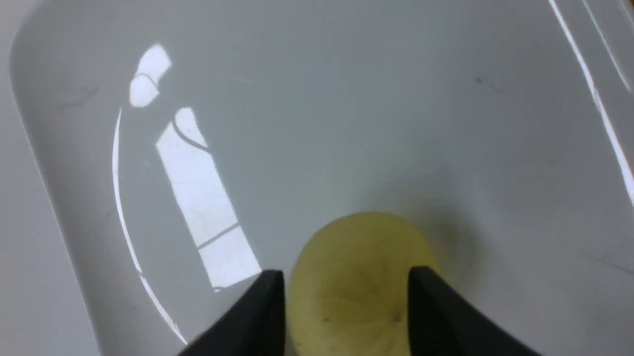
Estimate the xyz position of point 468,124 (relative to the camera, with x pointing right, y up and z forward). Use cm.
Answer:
(5.3, 2.3, 16.9)

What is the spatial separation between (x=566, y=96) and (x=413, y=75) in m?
0.054

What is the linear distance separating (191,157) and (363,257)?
0.358 ft

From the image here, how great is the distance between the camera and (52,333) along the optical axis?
0.819 ft

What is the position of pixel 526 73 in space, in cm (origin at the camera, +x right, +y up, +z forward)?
(7.1, 4.0, 16.1)

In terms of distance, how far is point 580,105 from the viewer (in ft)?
0.504

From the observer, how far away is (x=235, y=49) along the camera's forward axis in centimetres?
20.2

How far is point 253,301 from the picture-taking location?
0.096m

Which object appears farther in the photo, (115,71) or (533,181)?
(115,71)

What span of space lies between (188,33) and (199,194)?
0.248 ft

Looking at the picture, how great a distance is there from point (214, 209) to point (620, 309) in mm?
162

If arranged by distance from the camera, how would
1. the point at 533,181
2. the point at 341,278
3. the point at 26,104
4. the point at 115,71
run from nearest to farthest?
1. the point at 341,278
2. the point at 533,181
3. the point at 115,71
4. the point at 26,104

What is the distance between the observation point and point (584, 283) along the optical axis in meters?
0.154

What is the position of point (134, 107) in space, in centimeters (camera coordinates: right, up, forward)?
(-9.4, 3.9, 22.1)

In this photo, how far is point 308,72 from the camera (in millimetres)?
190

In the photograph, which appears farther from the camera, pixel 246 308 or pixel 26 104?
pixel 26 104

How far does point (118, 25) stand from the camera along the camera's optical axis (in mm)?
223

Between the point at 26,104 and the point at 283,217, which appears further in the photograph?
the point at 26,104

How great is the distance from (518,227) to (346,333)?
7.4 centimetres

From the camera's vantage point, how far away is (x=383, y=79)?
0.179 meters

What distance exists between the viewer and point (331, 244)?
140 millimetres

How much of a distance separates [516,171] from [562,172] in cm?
1.5

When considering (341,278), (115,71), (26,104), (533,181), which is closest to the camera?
(341,278)
